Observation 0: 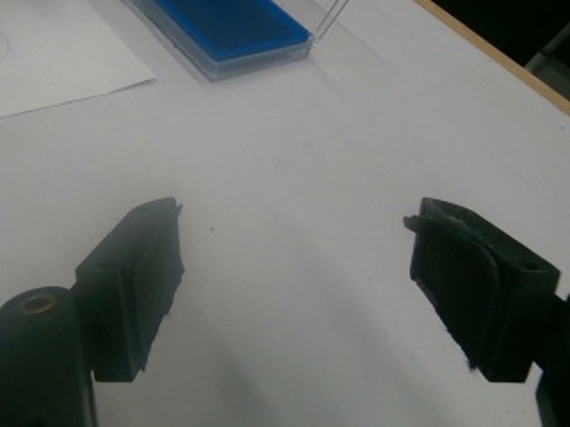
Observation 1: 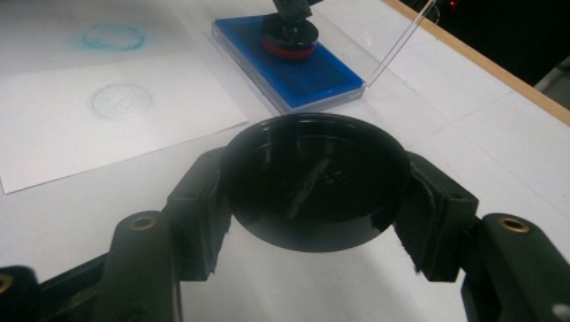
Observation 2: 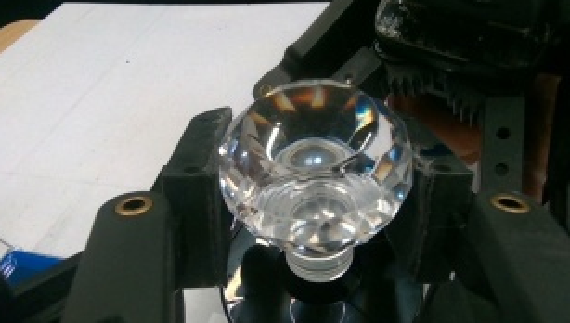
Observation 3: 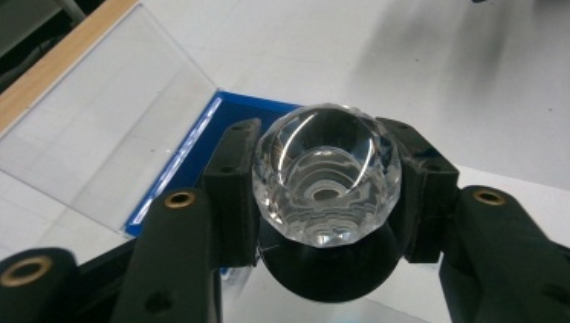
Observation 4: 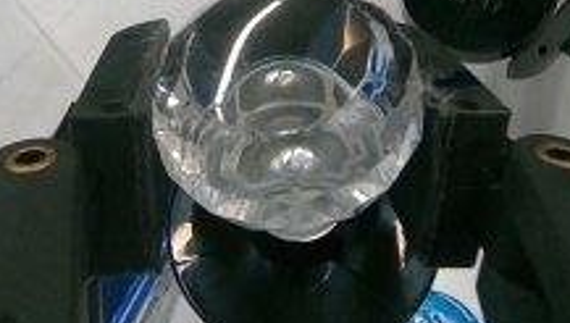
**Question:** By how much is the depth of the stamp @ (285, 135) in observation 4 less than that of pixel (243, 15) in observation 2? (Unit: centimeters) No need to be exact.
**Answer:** 35

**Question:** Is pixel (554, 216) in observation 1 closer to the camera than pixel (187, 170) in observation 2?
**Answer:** No

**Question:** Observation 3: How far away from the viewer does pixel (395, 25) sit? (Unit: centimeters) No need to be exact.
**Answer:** 31

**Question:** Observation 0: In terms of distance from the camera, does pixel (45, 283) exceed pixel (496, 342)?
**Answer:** Yes

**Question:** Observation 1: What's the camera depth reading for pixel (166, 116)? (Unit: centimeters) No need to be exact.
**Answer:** 21

